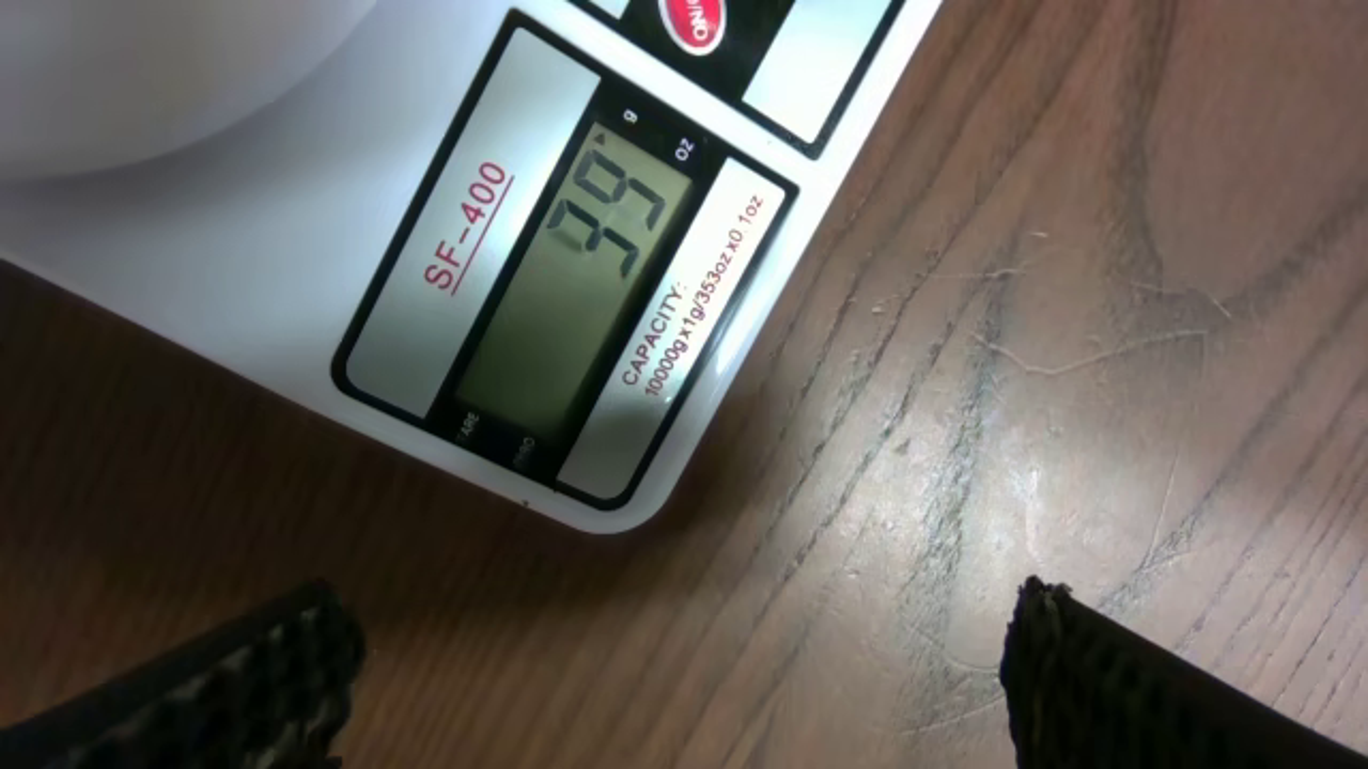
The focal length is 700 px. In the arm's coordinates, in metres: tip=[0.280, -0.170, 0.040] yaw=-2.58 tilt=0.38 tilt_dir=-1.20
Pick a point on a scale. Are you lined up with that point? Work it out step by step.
Scale: pixel (477, 246)
Where the gripper would land: (665, 525)
Error right in the picture ≈ -0.033 m
Error up in the picture ≈ 0.054 m
Picture right, in the arm's axes = (cos(yaw), sin(yaw)) = (cos(-2.58), sin(-2.58)) = (-0.846, -0.533)
Picture up, in the arm's axes = (-sin(yaw), cos(yaw)) = (0.533, -0.846)
Move = error right × picture right + error up × picture up = -0.033 × (-0.846, -0.533) + 0.054 × (0.533, -0.846) = (0.057, -0.028) m
New position = tip + move = (0.280, -0.170) + (0.057, -0.028) = (0.337, -0.198) m
Distance to move = √(0.057² + (-0.028)²) = 0.064 m
Lined up (within 0.02 m)? 0.064 ≥ 0.02, so no
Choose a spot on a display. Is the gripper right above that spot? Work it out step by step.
Display: pixel (620, 195)
Where the gripper would land: (665, 525)
Error right in the picture ≈ -0.009 m
Error up in the picture ≈ 0.064 m
Picture right, in the arm's axes = (cos(yaw), sin(yaw)) = (cos(-2.58), sin(-2.58)) = (-0.846, -0.533)
Picture up, in the arm's axes = (-sin(yaw), cos(yaw)) = (0.533, -0.846)
Move = error right × picture right + error up × picture up = -0.009 × (-0.846, -0.533) + 0.064 × (0.533, -0.846) = (0.042, -0.049) m
New position = tip + move = (0.280, -0.170) + (0.042, -0.049) = (0.322, -0.219) m
Distance to move = √(0.042² + (-0.049)²) = 0.065 m
Lined up (within 0.02 m)? 0.065 ≥ 0.02, so no
